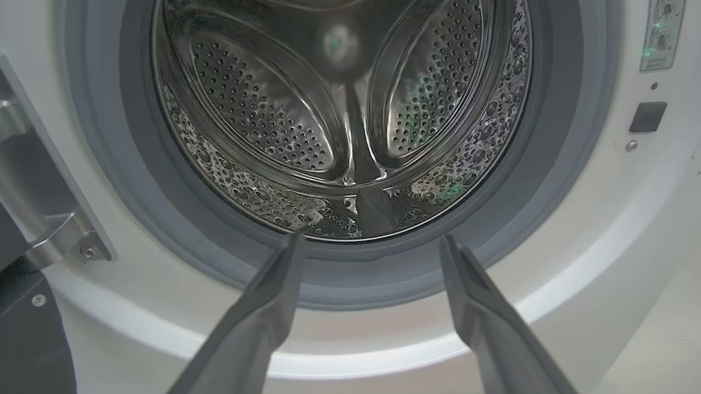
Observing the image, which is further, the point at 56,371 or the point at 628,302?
the point at 628,302

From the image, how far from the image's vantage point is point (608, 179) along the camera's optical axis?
0.801 ft

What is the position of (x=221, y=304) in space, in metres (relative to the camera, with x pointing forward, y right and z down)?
(0.283, -0.106, 0.089)

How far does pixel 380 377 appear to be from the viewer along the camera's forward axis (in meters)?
0.33

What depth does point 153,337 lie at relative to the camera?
27.7 cm

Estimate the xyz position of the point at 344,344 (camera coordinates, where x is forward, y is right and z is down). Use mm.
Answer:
(333, -5, 148)

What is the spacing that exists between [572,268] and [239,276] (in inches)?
11.33

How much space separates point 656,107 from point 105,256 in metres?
0.40

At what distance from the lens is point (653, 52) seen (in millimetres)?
193

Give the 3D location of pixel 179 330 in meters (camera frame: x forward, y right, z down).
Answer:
(0.290, -0.144, 0.112)

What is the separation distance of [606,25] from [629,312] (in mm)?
278

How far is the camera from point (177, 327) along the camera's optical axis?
0.950 ft

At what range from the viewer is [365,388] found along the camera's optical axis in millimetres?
337

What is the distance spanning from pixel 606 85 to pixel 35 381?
388mm

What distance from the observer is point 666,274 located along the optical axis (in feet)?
0.90

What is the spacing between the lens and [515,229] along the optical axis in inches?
10.69

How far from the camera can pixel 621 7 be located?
17.9 centimetres

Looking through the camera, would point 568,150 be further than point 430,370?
No

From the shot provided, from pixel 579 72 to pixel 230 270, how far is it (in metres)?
0.28

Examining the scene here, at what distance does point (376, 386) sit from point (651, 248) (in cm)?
28.7

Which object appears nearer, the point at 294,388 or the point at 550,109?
the point at 550,109
